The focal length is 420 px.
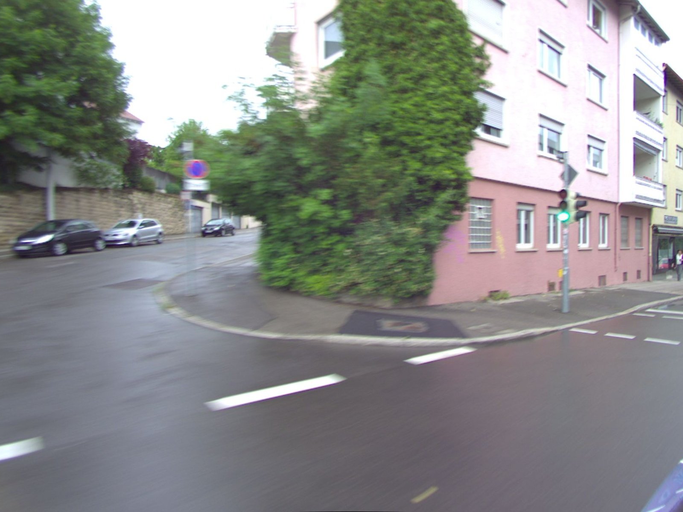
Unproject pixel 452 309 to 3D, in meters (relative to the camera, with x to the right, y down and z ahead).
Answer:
(2.59, 1.21, 9.82)

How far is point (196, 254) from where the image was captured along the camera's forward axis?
60.6ft

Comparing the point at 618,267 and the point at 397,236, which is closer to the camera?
the point at 397,236

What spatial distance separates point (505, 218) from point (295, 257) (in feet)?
22.3

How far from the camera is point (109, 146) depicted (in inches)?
961

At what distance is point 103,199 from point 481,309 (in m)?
25.9

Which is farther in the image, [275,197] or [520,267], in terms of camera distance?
[520,267]

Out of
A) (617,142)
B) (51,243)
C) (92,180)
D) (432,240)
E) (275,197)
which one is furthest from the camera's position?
(92,180)

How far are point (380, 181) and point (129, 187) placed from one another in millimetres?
25708

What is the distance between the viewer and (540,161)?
14.1 meters

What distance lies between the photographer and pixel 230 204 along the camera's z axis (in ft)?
43.5

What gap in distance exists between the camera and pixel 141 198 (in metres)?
31.9

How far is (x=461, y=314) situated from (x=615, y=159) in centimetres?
1434

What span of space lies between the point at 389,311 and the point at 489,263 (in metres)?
4.83

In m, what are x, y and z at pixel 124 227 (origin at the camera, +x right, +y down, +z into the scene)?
(-11.29, -1.43, 22.45)

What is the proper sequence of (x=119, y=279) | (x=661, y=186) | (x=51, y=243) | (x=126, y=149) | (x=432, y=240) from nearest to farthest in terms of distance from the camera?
(x=432, y=240) → (x=119, y=279) → (x=51, y=243) → (x=661, y=186) → (x=126, y=149)

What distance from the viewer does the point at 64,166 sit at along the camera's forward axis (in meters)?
26.0

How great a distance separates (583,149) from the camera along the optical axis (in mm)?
16269

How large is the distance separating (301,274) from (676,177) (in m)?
26.3

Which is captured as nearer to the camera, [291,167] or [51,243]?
[291,167]

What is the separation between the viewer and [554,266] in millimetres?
15008

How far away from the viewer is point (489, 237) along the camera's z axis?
1250 cm

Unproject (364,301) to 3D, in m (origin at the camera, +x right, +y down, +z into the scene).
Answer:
(0.54, 1.02, 9.83)
